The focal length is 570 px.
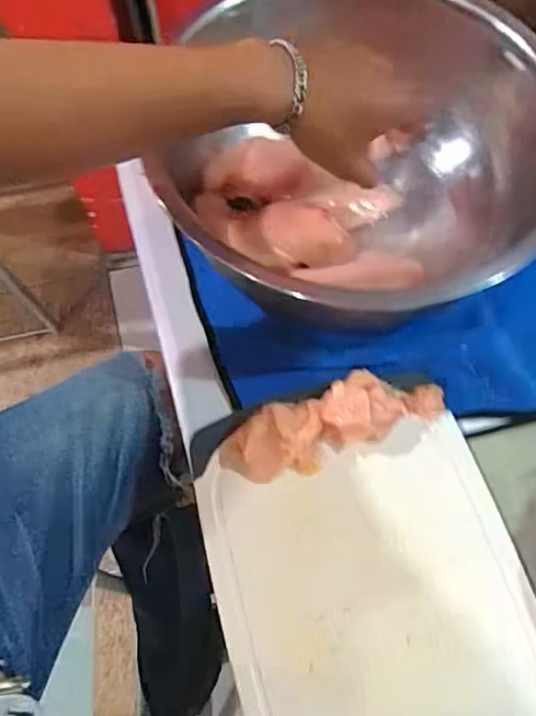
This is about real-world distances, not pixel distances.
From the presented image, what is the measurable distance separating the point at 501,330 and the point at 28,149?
41.3cm

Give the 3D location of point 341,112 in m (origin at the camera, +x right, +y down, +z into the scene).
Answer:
(0.048, -0.157, 0.385)

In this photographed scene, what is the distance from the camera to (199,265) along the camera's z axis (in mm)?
505

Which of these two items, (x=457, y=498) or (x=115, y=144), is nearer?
(x=115, y=144)

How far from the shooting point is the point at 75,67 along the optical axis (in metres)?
0.357

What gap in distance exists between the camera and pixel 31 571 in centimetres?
44.8

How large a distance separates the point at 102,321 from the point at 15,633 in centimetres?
75.8

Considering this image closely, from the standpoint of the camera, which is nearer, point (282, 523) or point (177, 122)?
point (177, 122)

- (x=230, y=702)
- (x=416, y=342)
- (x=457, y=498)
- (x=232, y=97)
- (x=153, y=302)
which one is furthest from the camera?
(x=230, y=702)

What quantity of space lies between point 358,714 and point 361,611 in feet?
0.235

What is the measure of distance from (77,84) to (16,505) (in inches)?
12.19

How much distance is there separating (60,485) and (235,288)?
0.225 meters

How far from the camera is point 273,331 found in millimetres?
528

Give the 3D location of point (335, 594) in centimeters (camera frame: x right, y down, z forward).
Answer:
(5.3, 18.5, 43.3)

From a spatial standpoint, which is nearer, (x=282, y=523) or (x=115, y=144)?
(x=115, y=144)

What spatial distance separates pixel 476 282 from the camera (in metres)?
0.411

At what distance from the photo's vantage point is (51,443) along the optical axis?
49.3cm

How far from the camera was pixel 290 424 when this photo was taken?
0.457 metres

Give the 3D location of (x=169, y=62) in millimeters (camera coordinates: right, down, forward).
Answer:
(-58, -176, 364)

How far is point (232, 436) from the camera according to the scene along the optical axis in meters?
0.477

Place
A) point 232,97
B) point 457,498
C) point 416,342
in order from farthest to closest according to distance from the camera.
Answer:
point 416,342
point 457,498
point 232,97

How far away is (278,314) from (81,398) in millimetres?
193

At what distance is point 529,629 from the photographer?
0.409 metres
